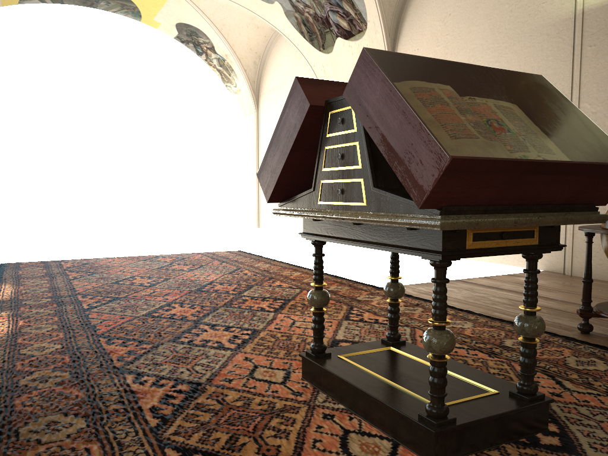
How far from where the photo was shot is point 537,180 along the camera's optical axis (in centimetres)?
231

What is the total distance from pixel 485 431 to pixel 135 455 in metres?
1.72

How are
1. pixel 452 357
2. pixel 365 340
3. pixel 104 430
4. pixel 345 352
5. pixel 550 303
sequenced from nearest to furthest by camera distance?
pixel 104 430, pixel 345 352, pixel 452 357, pixel 365 340, pixel 550 303

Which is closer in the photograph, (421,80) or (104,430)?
(421,80)

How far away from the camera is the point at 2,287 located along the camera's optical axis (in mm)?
7080

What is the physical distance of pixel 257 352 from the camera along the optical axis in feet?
13.7

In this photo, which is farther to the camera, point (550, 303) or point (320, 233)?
point (550, 303)

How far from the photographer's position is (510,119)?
243 cm

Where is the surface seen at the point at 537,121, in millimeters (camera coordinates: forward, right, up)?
(2529, 1123, 563)

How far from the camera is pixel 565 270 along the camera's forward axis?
8.47m

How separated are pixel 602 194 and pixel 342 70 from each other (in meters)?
11.8

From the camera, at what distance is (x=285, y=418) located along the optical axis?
2.96 meters

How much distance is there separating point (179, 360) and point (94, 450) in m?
1.41

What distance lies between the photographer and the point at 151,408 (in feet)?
10.2

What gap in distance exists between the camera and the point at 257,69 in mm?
18453

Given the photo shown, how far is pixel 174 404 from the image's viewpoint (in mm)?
3175

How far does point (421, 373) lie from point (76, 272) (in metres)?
6.83

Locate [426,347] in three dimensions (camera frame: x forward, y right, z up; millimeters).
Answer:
(2475, 576, -510)

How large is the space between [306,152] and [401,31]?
9784mm

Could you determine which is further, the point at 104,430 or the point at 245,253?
the point at 245,253

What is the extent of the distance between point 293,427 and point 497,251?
1418 mm

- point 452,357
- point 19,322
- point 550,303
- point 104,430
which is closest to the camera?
point 104,430

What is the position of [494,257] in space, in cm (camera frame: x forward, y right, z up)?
(975, 352, -36)
